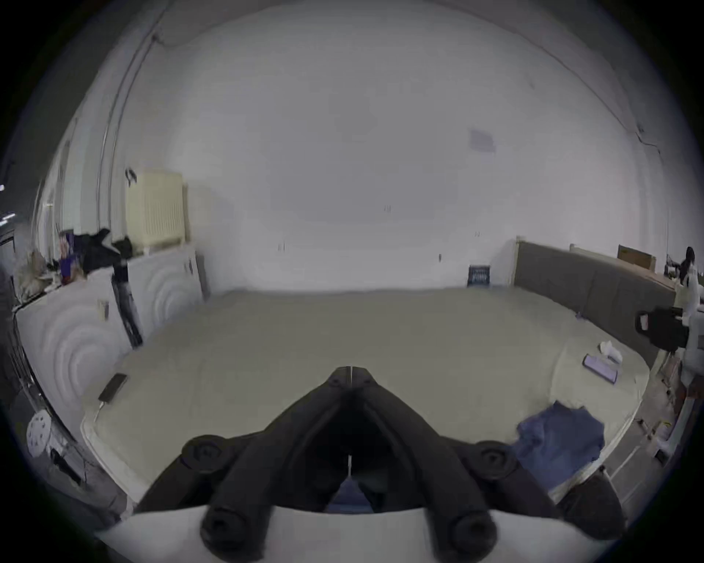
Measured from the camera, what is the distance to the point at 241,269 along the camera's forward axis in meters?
1.25

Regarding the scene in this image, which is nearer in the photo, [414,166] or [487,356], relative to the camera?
[487,356]

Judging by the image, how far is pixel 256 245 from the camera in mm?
1208

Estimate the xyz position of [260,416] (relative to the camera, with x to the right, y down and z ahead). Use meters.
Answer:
(-0.205, 0.298, 0.370)

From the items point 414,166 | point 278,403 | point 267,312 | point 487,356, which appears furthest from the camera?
point 414,166

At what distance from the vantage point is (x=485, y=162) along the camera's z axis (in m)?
1.03

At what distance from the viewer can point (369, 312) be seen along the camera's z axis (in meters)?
0.92

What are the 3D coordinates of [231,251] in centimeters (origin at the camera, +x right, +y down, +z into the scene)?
(-80.2, -20.4, 121.8)

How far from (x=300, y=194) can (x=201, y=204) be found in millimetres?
737

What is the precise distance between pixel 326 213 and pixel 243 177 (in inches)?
23.59

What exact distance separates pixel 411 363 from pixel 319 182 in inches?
41.24

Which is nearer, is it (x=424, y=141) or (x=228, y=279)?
(x=424, y=141)

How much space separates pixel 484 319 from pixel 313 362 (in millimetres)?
713

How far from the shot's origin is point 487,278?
1.25 meters

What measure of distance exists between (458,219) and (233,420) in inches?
55.66

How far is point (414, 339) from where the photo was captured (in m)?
0.68

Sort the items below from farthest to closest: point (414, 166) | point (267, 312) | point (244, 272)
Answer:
1. point (244, 272)
2. point (414, 166)
3. point (267, 312)

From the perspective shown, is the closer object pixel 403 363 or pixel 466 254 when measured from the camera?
pixel 403 363

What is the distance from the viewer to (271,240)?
3.937 feet

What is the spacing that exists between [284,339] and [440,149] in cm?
132.2

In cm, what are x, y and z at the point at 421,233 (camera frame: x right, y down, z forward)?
(41.1, -29.2, 118.2)

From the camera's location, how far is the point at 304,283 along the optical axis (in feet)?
4.15

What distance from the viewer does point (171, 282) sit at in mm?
868
